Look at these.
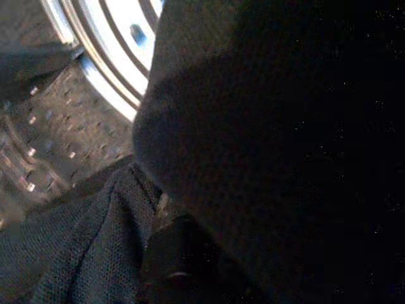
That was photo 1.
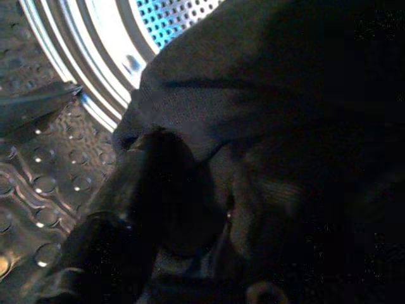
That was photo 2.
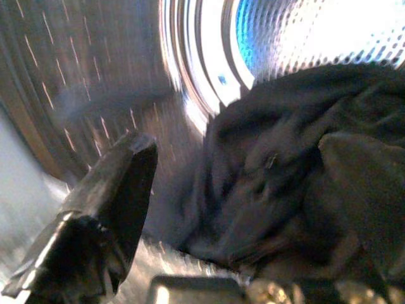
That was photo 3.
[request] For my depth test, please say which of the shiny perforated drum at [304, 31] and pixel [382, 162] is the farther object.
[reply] The shiny perforated drum at [304, 31].
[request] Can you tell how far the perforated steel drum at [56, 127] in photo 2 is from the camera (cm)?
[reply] 37.3 centimetres.
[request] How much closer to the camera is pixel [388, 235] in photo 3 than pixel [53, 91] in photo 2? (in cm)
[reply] 30.2 centimetres.
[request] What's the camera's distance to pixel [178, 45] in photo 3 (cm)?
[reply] 54.2 centimetres.
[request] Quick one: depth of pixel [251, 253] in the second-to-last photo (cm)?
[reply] 6.4 centimetres.
